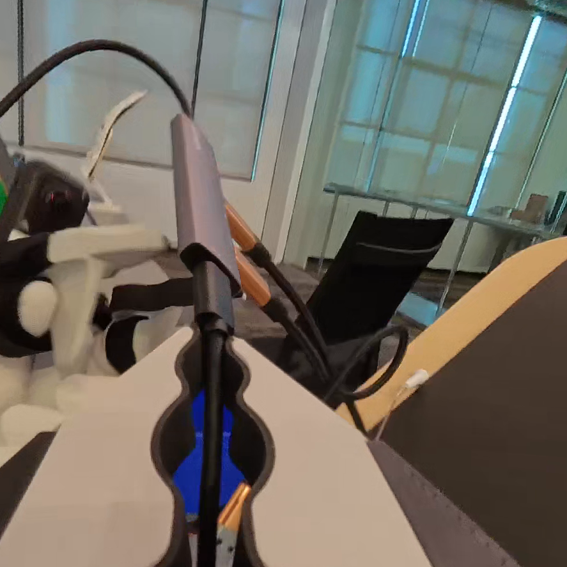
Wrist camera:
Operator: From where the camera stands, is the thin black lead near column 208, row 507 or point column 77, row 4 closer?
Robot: the thin black lead near column 208, row 507
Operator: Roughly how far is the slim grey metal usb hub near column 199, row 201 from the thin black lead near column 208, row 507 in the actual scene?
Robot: ~9.3 cm
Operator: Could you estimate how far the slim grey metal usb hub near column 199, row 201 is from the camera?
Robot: ~16.6 cm
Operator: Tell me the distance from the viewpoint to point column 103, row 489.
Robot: ~7.4 cm
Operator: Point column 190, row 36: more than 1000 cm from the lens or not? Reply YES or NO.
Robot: NO
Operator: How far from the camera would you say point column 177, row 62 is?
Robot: ~507.6 cm
